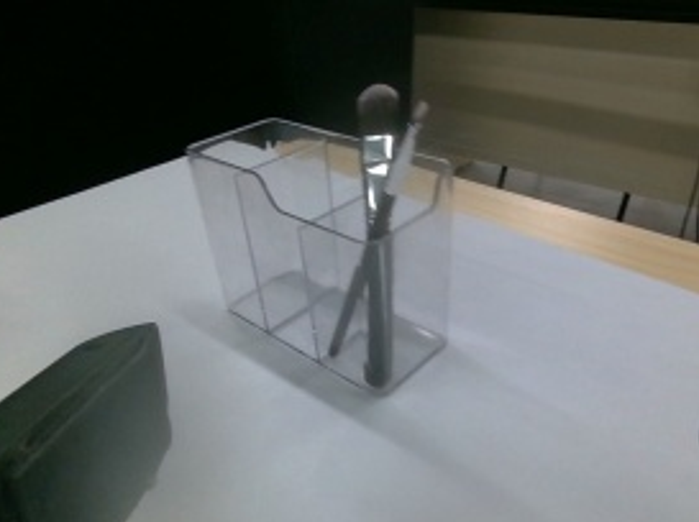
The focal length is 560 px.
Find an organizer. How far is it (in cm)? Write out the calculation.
Pixel: (280, 277)
Edges: (318, 129), (318, 362)
Size in the image = 362 − 129 = 233 px
Physical size ≈ 12.2 cm
Distance = focal length × physical size ÷ size in the image = 560 × 12.2 ÷ 233 = 29.3 cm
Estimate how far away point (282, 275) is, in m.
0.270
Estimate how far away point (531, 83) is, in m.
1.444
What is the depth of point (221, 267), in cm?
31.2
